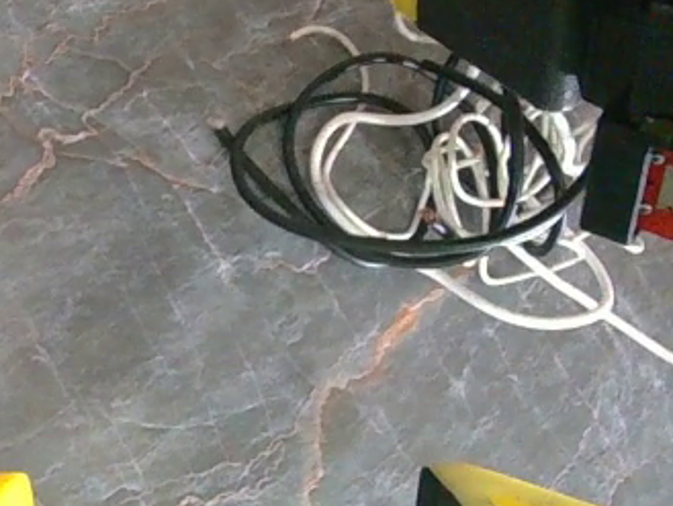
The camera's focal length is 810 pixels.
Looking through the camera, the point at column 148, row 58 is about 0.201 m away.
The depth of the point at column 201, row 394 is 0.192 m.
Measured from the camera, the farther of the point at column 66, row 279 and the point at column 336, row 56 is the point at column 336, row 56.
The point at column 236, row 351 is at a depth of 0.199 m.
